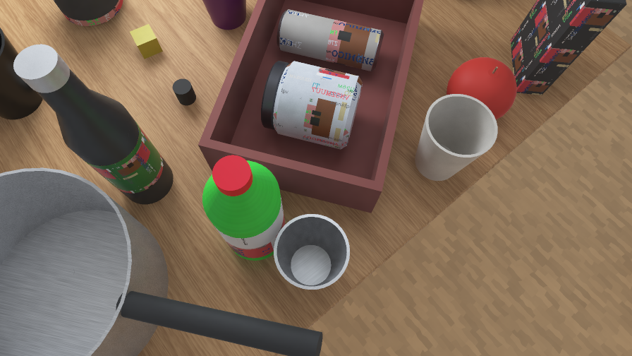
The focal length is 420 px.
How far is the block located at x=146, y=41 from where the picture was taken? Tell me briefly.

Roughly 558 millimetres.

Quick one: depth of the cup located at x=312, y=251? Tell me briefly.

Depth: 482 millimetres.

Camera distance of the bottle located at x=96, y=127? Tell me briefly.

Roughly 358 millimetres.

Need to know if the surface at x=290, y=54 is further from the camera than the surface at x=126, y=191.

Yes.

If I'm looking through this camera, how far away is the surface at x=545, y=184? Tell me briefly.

Estimated at 1543 millimetres.

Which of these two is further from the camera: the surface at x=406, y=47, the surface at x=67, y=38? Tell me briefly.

The surface at x=67, y=38, it's more distant.

